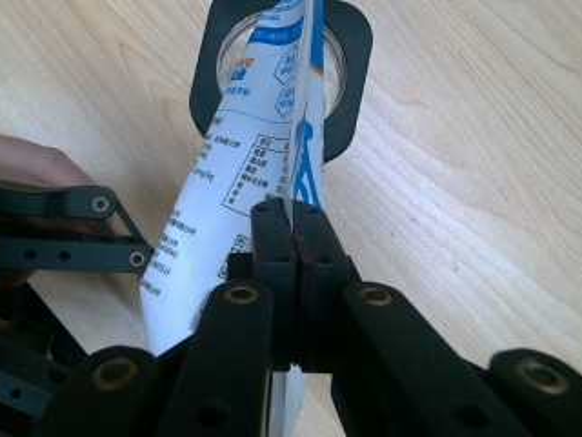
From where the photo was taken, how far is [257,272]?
0.259 feet

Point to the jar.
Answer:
(231, 51)

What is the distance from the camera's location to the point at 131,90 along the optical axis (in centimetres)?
24.1

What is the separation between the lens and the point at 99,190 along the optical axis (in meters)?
0.12

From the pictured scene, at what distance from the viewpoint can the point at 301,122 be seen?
0.345 feet

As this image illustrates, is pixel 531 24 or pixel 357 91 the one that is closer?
pixel 357 91

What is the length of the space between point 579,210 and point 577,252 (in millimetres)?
28

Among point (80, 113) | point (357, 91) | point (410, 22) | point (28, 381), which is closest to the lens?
point (28, 381)

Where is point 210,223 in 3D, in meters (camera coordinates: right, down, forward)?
(-0.027, 0.002, 0.130)

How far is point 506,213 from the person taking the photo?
27.3 centimetres

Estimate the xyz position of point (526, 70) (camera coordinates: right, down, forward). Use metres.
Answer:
(0.156, -0.099, 0.278)

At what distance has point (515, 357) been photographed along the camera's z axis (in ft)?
0.20

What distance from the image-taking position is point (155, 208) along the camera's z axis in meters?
0.24

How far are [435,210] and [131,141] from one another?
20.0 centimetres

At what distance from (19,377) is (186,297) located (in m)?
0.06

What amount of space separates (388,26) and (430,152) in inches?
3.42

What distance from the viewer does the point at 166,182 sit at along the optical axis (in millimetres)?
243

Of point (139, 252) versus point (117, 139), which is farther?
point (117, 139)
